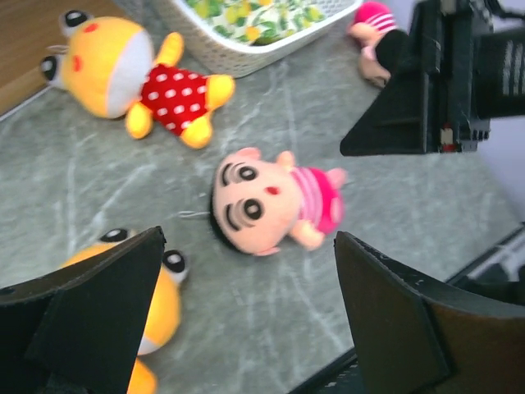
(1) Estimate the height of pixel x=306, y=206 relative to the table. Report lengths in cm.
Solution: 6.8 cm.
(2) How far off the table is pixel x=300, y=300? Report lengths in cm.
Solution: 0.0 cm.
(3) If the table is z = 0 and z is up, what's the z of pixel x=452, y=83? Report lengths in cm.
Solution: 27.2 cm.
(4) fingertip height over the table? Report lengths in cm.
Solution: 24.4 cm.
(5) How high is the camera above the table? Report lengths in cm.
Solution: 38.1 cm.
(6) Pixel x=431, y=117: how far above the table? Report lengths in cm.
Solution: 25.4 cm.
